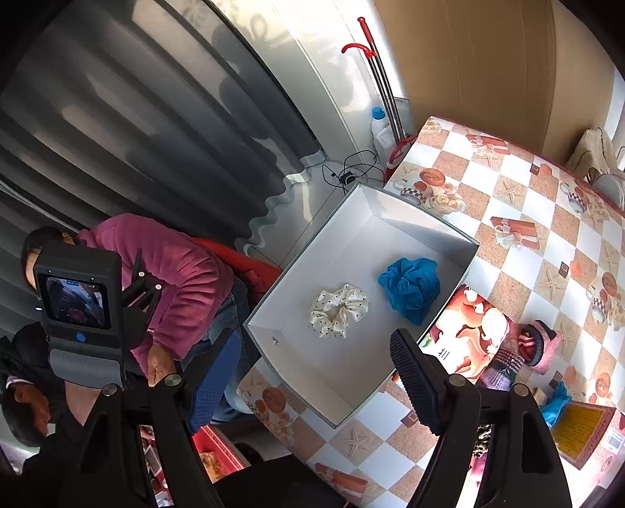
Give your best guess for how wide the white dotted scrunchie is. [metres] 0.094 meters
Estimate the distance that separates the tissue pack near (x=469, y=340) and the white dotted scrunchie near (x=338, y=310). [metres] 0.205 meters
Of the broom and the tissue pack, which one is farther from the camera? the broom
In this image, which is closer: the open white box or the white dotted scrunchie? the open white box
